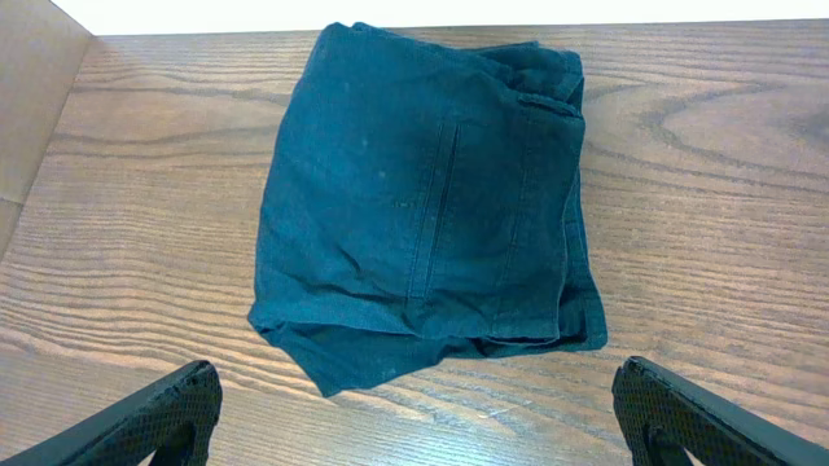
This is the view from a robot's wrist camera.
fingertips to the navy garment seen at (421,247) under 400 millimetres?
Yes.

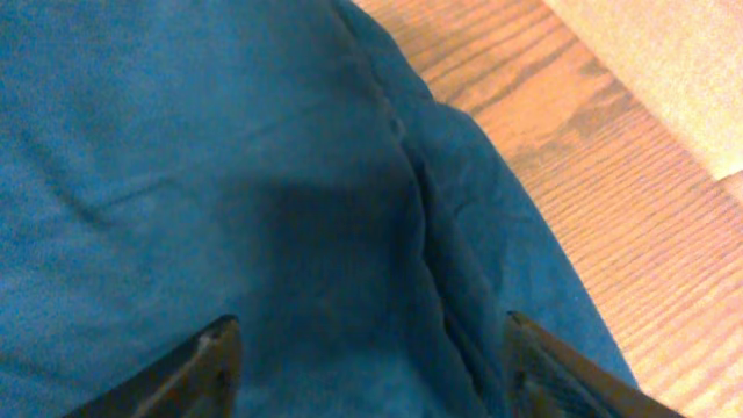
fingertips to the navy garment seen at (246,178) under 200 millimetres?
Yes.

